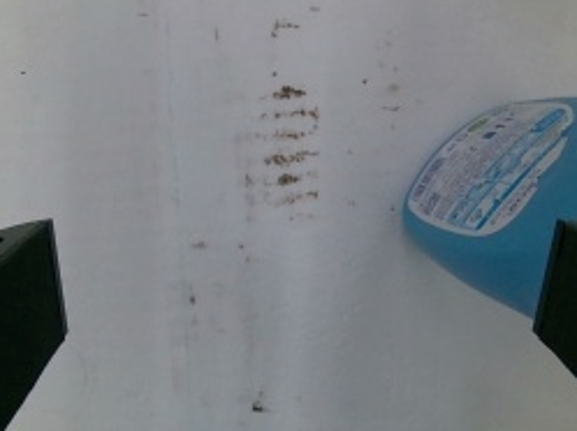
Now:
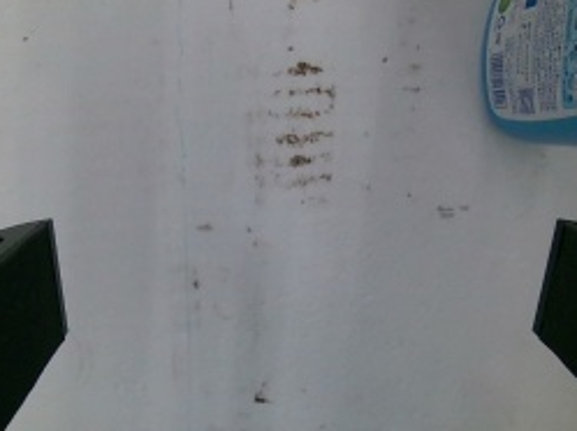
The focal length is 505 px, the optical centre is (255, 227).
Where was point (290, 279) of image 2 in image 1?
[282, 292]
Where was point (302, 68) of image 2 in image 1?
[286, 92]
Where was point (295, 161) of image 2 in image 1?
[283, 179]
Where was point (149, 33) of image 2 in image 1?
[140, 64]
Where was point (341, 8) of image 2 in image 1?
[321, 34]
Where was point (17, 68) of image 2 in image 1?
[16, 100]
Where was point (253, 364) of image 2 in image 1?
[250, 375]
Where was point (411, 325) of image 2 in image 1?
[400, 333]
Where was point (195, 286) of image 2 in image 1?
[192, 301]
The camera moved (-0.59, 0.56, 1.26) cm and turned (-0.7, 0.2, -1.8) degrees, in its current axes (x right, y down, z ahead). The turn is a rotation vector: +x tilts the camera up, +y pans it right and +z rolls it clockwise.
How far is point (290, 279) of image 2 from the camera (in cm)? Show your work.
Match in image 1: (282, 292)
Lens distortion: small
With the camera's turn undone = (282, 292) rotated by (0.7, -0.2, 1.8) degrees = (278, 287)
Disparity in x = 278 - 290 = -12 px
Pixels from centre = 278 - 255 = 23 px
Depth = (focal length * move right - pixels from centre * move ahead) / disparity = (505 * (-0.59) - 23 * 1.26) / (-12) = (-297.95 - 28.98) / (-12) = -326.93 / (-12) = 27.2 cm
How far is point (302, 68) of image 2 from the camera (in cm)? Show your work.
Match in image 1: (286, 92)
Lens distortion: small
With the camera's turn undone = (286, 92) rotated by (0.7, -0.2, 1.8) degrees = (289, 86)
Disparity in y = 86 - 68 = 18 px
Pixels from centre = 86 - 227 = -141 px
Depth = (focal length * move down - pixels from centre * move ahead) / disparity = (505 * 0.56 - (-141) * 1.26) / 18 = (282.8 - (-177.66)) / 18 = 460.46 / 18 = 25.6 cm
